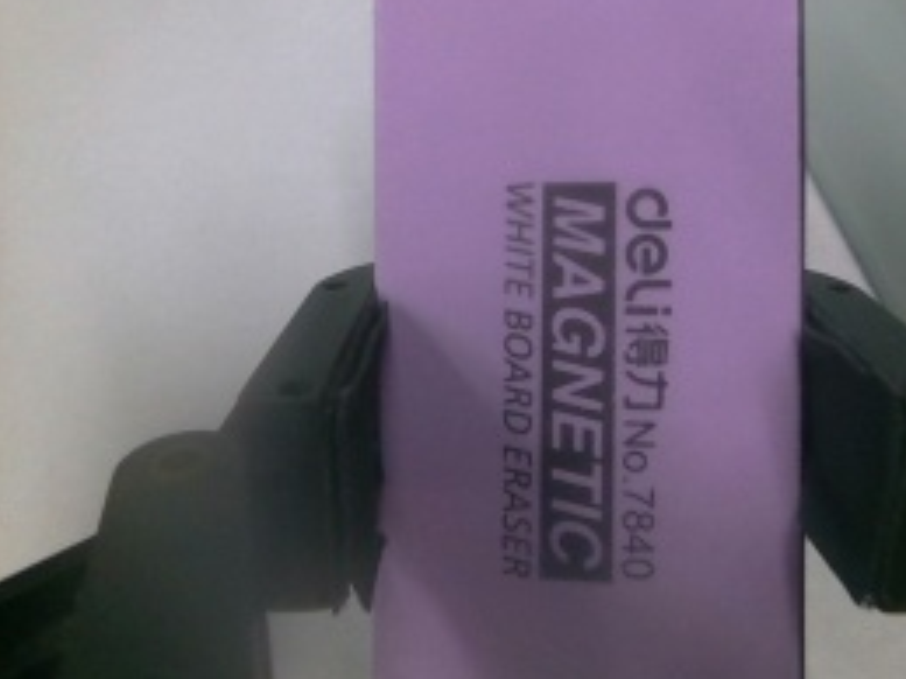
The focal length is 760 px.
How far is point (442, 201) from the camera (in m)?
0.081
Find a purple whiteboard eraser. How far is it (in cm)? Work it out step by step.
Position in the image: (589, 169)
Edge pixels: (383, 297), (799, 297)
Span in the image = 799 - 383 = 416 px
Real span ≈ 4.4 cm
Distance from the camera = focal length * real span / span in the image = 760 * 4.4 / 416 = 8.0 cm
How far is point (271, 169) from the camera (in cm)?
17.8
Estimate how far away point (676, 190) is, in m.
0.077
